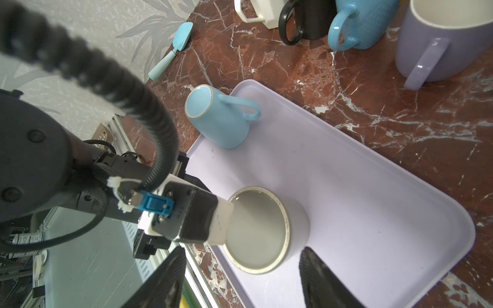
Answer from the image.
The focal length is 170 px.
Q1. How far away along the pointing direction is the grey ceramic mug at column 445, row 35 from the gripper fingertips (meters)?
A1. About 0.135 meters, forward only.

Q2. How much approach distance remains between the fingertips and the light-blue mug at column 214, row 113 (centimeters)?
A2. It's 20.6 centimeters.

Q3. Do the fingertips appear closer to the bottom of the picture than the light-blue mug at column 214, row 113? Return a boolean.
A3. True.

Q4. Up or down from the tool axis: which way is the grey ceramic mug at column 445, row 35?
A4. Shift up.

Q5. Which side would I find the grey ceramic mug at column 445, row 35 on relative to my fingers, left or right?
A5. Right, as far as I can tell.

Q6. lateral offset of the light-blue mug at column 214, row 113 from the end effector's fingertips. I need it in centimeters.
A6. About 3.6 centimeters left.

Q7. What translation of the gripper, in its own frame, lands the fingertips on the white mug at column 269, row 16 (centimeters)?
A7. Go 6.4 centimeters right, 16.3 centimeters up and 36.1 centimeters forward.

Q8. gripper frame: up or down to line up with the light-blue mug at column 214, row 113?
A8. Shift up.

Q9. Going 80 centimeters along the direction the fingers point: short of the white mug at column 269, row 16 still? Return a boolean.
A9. False

